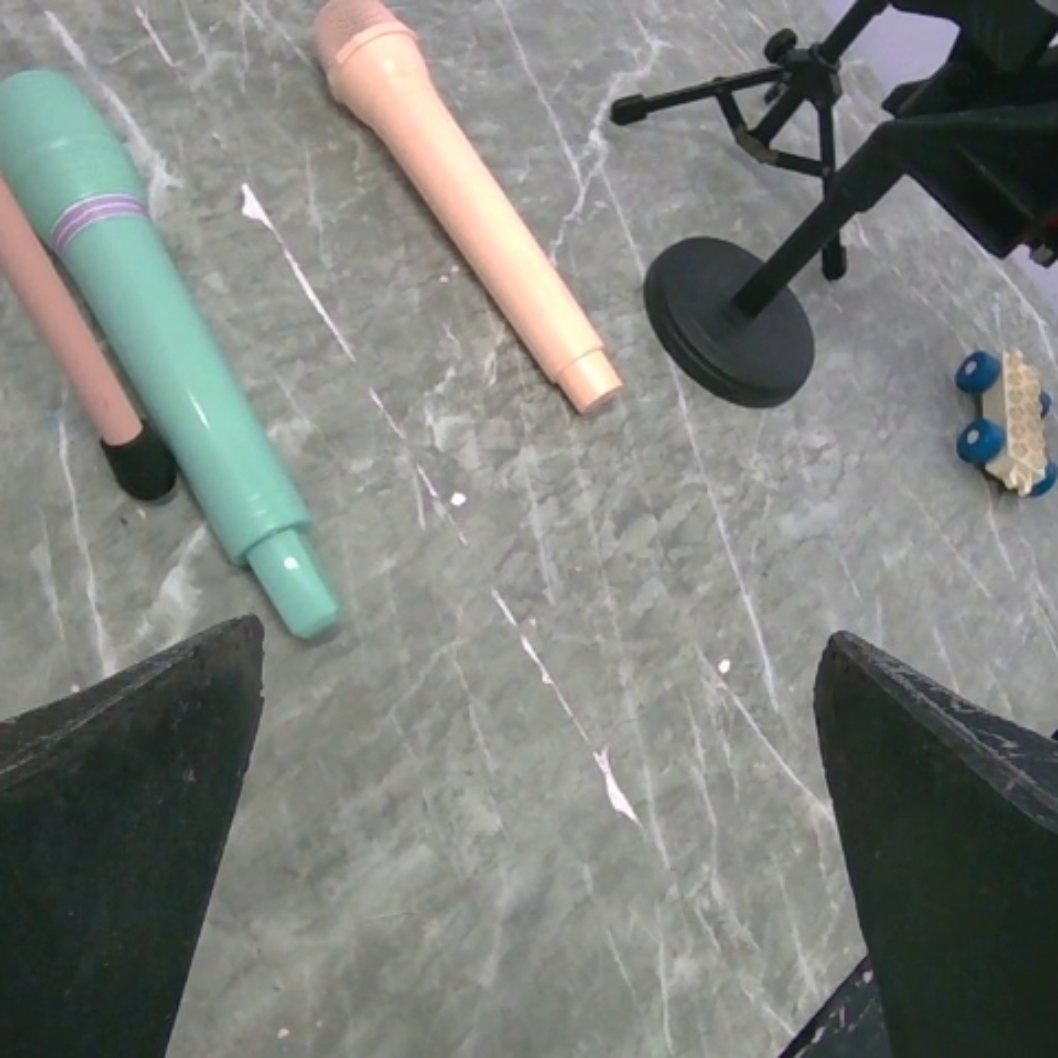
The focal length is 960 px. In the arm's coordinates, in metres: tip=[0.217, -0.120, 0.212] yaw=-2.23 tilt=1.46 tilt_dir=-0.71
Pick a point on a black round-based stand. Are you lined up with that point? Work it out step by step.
Black round-based stand: pixel (743, 353)
Going straight down, the gripper lands at: (263, 887)
Gap right in the picture ≈ 0.199 m
Gap up in the picture ≈ 0.297 m
Picture right, in the arm's axes = (cos(yaw), sin(yaw)) = (cos(-2.23), sin(-2.23)) = (-0.612, -0.790)
Picture up, in the arm's axes = (-sin(yaw), cos(yaw)) = (0.790, -0.612)
Move = gap right · picture right + gap up · picture up = 0.199 · (-0.612, -0.790) + 0.297 · (0.790, -0.612) = (0.113, -0.339) m
New position = tip + move = (0.217, -0.120) + (0.113, -0.339) = (0.330, -0.459) m
Length of the move = √(0.113² + (-0.339)²) = 0.357 m
Lined up (within 0.02 m)? 0.357 ≥ 0.02, so no
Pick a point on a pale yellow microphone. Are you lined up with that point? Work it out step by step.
Pale yellow microphone: pixel (380, 82)
Going straight down, the gripper lands at: (263, 887)
Gap right in the picture ≈ -0.021 m, after correcting for the viewing angle (in raw pixels, the point is right of the landing spot)
Gap up in the picture ≈ 0.356 m
Picture right, in the arm's axes = (cos(yaw), sin(yaw)) = (cos(-2.23), sin(-2.23)) = (-0.612, -0.790)
Picture up, in the arm's axes = (-sin(yaw), cos(yaw)) = (0.790, -0.612)
Move = gap right · picture right + gap up · picture up = -0.021 · (-0.612, -0.790) + 0.356 · (0.790, -0.612) = (0.294, -0.201) m
New position = tip + move = (0.217, -0.120) + (0.294, -0.201) = (0.511, -0.321) m
Length of the move = √(0.294² + (-0.201)²) = 0.356 m
Lined up (within 0.02 m)? 0.356 ≥ 0.02, so no
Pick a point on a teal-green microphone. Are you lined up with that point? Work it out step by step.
Teal-green microphone: pixel (60, 155)
Going straight down, the gripper lands at: (263, 887)
Gap right in the picture ≈ -0.126 m
Gap up in the picture ≈ 0.230 m
Picture right, in the arm's axes = (cos(yaw), sin(yaw)) = (cos(-2.23), sin(-2.23)) = (-0.612, -0.790)
Picture up, in the arm's axes = (-sin(yaw), cos(yaw)) = (0.790, -0.612)
Move = gap right · picture right + gap up · picture up = -0.126 · (-0.612, -0.790) + 0.230 · (0.790, -0.612) = (0.259, -0.041) m
New position = tip + move = (0.217, -0.120) + (0.259, -0.041) = (0.476, -0.161) m
Length of the move = √(0.259² + (-0.041)²) = 0.262 m
Lined up (within 0.02 m)? 0.262 ≥ 0.02, so no
